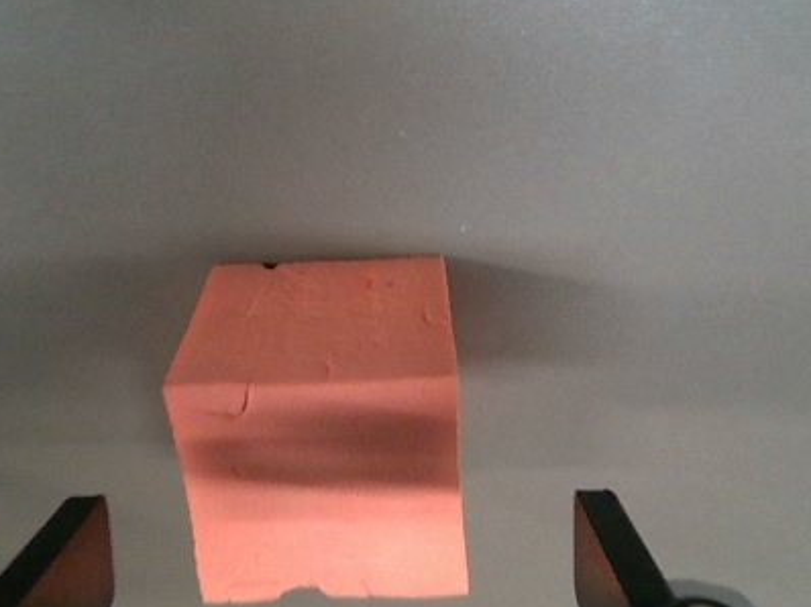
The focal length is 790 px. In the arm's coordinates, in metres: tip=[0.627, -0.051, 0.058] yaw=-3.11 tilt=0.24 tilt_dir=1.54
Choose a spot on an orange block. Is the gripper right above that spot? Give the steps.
Orange block: pixel (320, 426)
Spot straight below the gripper: (346, 490)
Offset right in the image ≈ -0.005 m
Offset up in the image ≈ 0.016 m
Image right, in the arm's axes = (cos(yaw), sin(yaw)) = (cos(-3.11), sin(-3.11)) = (-1.000, -0.032)
Image up, in the arm's axes = (-sin(yaw), cos(yaw)) = (0.032, -1.000)
Move = offset right × image right + offset up × image up = -0.005 × (-1.000, -0.032) + 0.016 × (0.032, -1.000) = (0.006, -0.016) m
New position = tip + move = (0.627, -0.051) + (0.006, -0.016) = (0.633, -0.067) m
Distance to move = √(0.006² + (-0.016)²) = 0.017 m
Lined up (within 0.02 m)? 0.017 < 0.02, so yes
